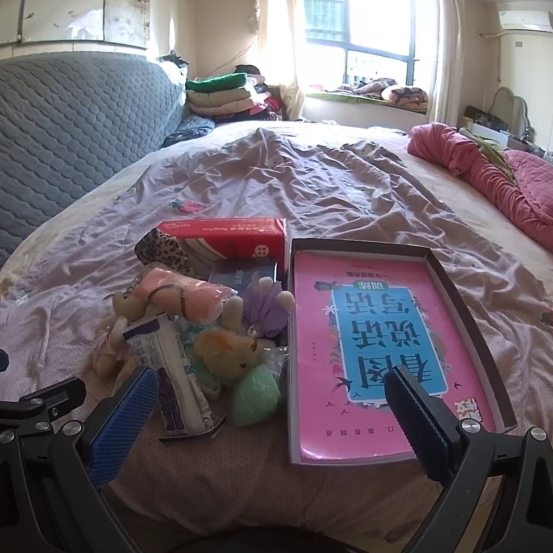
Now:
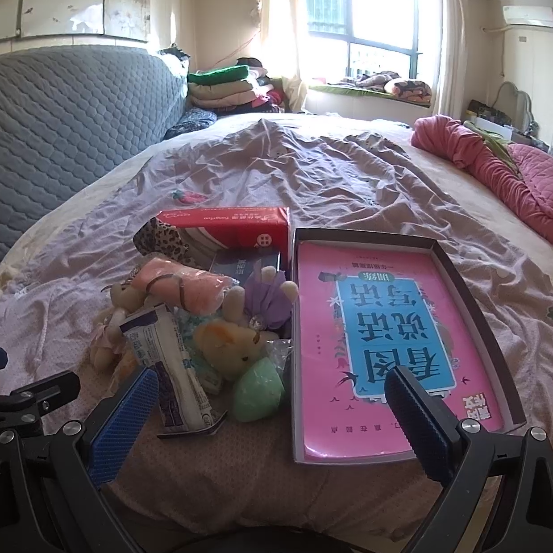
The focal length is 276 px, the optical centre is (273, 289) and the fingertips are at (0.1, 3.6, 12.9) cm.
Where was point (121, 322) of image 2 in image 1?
[123, 330]
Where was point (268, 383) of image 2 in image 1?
[265, 388]
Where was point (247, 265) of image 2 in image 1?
[245, 275]
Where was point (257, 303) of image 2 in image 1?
[255, 312]
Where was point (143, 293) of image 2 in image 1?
[145, 302]
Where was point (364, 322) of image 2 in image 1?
[358, 329]
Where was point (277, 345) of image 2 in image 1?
[274, 352]
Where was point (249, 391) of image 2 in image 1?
[247, 396]
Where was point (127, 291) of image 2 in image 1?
[129, 299]
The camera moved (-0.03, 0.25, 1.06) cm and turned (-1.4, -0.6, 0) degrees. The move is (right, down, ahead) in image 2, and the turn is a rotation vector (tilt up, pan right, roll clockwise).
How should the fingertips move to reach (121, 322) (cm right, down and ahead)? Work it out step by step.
In image 1: (123, 330)
Lens distortion: too large to triangulate
Estimated depth: about 21.8 cm
Right of the camera: about -13.6 cm
Down from the camera: about 3.0 cm
Offset = (right, down, depth) - fingertips = (-13.6, 3.0, 21.8) - (0.1, 3.6, 12.9) = (-13.7, -0.6, 8.9) cm
Between the fingers? no
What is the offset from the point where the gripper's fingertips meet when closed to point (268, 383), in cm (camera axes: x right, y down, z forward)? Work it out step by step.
In image 1: (265, 388)
Lens distortion: small
Without the rotation = (265, 388) rotated by (1.4, 0.6, 0) degrees = (268, 380)
Shift in y = 380 - 383 = -3 px, too small to triangulate
Estimated depth: about 20.4 cm
Right of the camera: about -0.5 cm
Down from the camera: about 7.2 cm
Offset = (right, down, depth) - fingertips = (-0.5, 7.2, 20.4) - (0.1, 3.6, 12.9) = (-0.6, 3.6, 7.5) cm
Between the fingers? no
